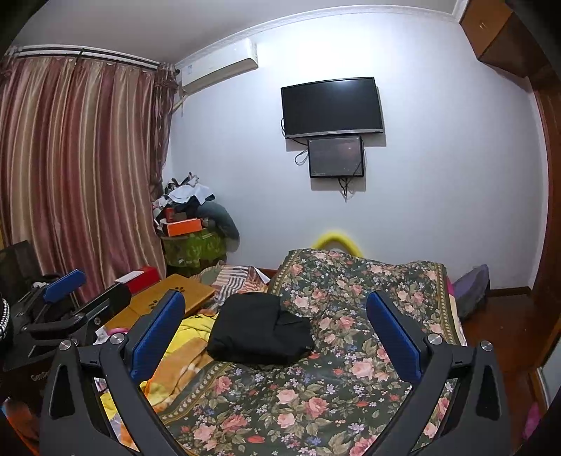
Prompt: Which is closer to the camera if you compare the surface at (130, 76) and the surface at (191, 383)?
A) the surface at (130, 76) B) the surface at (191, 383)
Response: B

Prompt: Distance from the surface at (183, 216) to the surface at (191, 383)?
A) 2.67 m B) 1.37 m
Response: B

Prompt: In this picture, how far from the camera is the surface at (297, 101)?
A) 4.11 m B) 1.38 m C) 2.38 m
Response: B

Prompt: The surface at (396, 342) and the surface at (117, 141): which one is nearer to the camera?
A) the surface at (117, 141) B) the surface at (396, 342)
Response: B

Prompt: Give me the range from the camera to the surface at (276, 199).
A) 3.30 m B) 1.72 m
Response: B

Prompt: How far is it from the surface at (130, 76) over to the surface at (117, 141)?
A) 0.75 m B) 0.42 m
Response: A

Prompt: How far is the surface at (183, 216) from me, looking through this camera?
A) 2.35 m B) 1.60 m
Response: B

